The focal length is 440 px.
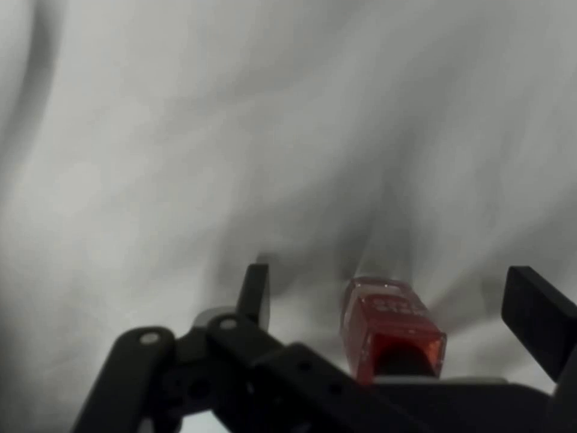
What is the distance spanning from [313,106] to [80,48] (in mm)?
88

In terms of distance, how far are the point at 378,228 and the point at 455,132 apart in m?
0.047

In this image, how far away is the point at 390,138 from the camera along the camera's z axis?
168 mm

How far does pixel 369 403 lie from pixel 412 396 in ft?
0.055

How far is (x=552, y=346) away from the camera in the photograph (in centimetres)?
12.7

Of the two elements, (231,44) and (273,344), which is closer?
(273,344)

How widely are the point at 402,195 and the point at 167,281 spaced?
101 millimetres

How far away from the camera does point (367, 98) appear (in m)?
0.166

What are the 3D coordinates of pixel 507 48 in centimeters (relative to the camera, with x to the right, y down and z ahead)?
(8.1, -6.2, 16.0)

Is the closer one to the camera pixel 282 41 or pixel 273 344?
pixel 273 344

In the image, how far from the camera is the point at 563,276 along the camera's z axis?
179 mm

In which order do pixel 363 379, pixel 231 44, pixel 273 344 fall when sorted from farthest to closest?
pixel 231 44 > pixel 363 379 > pixel 273 344

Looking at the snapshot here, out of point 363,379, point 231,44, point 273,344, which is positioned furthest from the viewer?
point 231,44

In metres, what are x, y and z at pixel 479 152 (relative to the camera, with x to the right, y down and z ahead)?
(0.074, -0.025, 0.169)

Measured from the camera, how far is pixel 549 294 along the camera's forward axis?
130 mm

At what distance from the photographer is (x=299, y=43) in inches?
6.39

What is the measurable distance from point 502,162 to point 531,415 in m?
0.111

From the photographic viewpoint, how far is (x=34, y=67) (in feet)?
0.546

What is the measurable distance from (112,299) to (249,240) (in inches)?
2.46

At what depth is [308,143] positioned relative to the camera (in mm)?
170

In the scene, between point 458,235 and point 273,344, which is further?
point 458,235

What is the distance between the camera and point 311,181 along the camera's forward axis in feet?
0.567

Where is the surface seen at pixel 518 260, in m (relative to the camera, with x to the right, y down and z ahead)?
(0.095, 0.018, 0.178)
